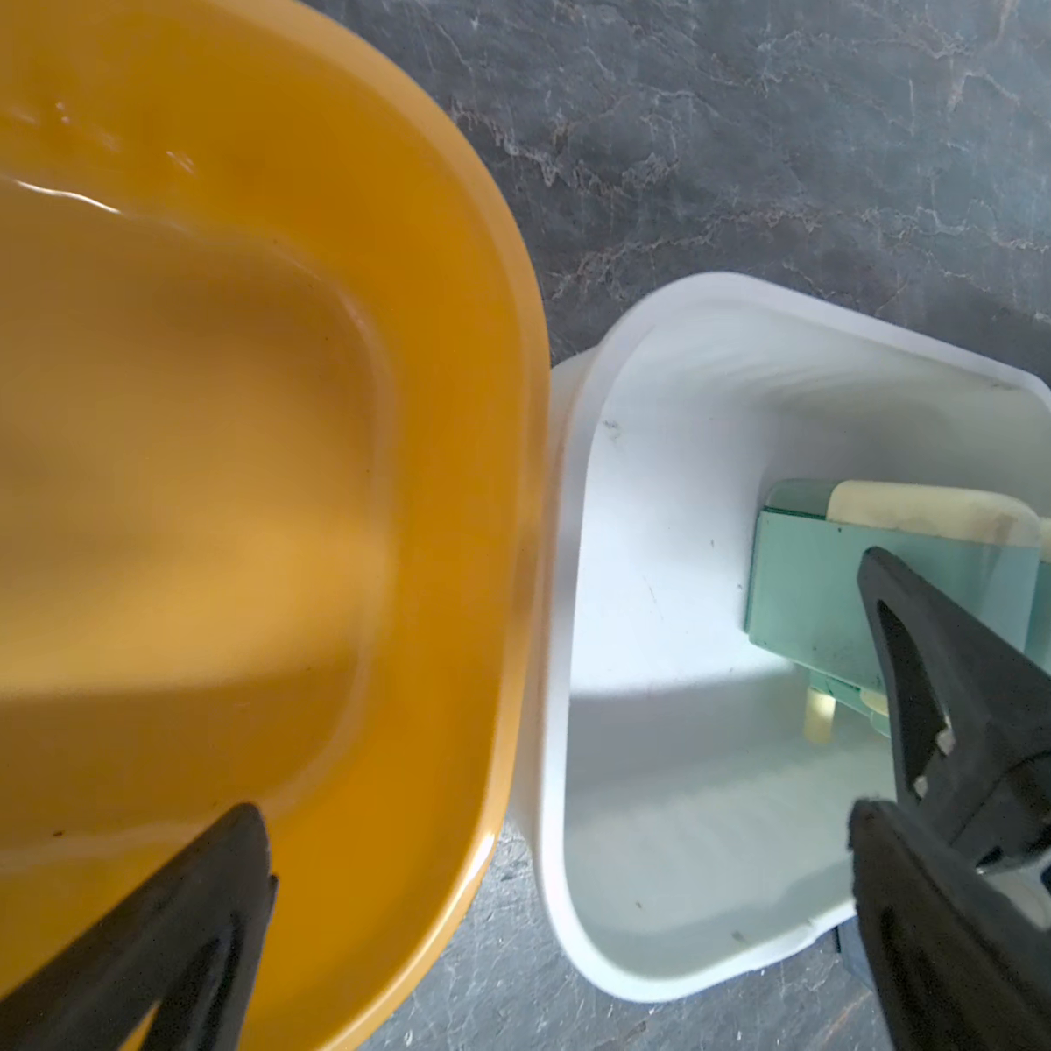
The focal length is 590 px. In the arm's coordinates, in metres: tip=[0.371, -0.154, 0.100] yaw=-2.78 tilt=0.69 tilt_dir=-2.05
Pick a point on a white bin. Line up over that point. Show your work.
White bin: at (676, 804)
Spot straight below the gripper: (488, 779)
Gap right in the picture ~ 0.096 m
Gap up in the picture ~ -0.051 m
Picture right, in the arm's axes = (cos(yaw), sin(yaw)) = (cos(-2.78), sin(-2.78)) = (-0.935, -0.354)
Picture up, in the arm's axes = (-sin(yaw), cos(yaw)) = (0.354, -0.935)
Move = gap right * picture right + gap up * picture up = 0.096 * (-0.935, -0.354) + (-0.051) * (0.354, -0.935) = (-0.108, 0.014) m
New position = tip + move = (0.371, -0.154) + (-0.108, 0.014) = (0.263, -0.140) m
Distance to move = sqrt((-0.108)**2 + 0.014**2) = 0.109 m
Lined up already (within 0.02 m)? 0.109 >= 0.02, so no
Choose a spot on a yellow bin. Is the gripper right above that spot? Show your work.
Yellow bin: at (127, 363)
Spot straight below the gripper: (488, 779)
Gap right in the picture ~ -0.060 m
Gap up in the picture ~ 0.079 m
Picture right, in the arm's axes = (cos(yaw), sin(yaw)) = (cos(-2.78), sin(-2.78)) = (-0.935, -0.354)
Picture up, in the arm's axes = (-sin(yaw), cos(yaw)) = (0.354, -0.935)
Move = gap right * picture right + gap up * picture up = -0.060 * (-0.935, -0.354) + 0.079 * (0.354, -0.935) = (0.084, -0.053) m
New position = tip + move = (0.371, -0.154) + (0.084, -0.053) = (0.455, -0.207) m
Distance to move = sqrt(0.084**2 + (-0.053)**2) = 0.099 m
Lined up (within 0.02 m)? 0.099 >= 0.02, so no
